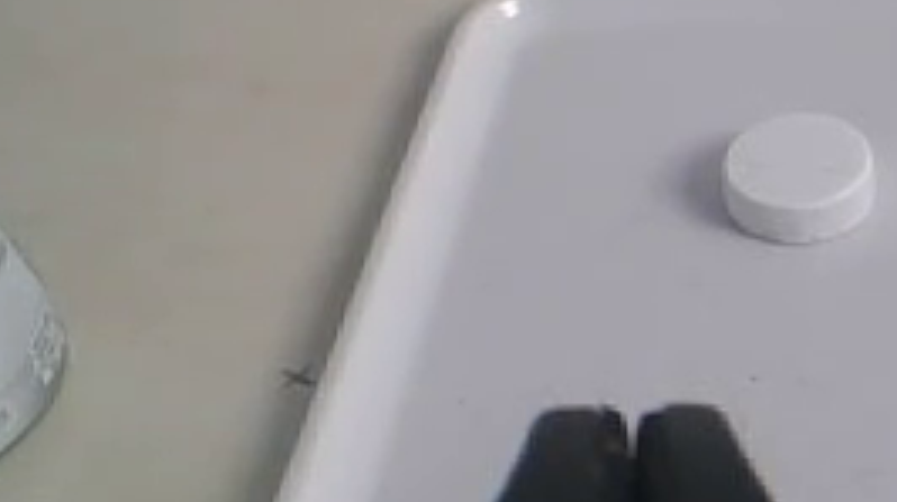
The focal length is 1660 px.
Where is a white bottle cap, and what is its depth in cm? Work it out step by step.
Pixel: (804, 166)
Edges: (726, 180), (875, 180)
Size in pixels = 875 − 726 = 149 px
Real size ≈ 3.9 cm
Depth = focal length × real size / size in pixels = 1660 × 3.9 / 149 = 43.4 cm
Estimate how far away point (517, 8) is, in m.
0.53
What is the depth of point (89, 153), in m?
0.52
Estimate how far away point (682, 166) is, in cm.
46.4
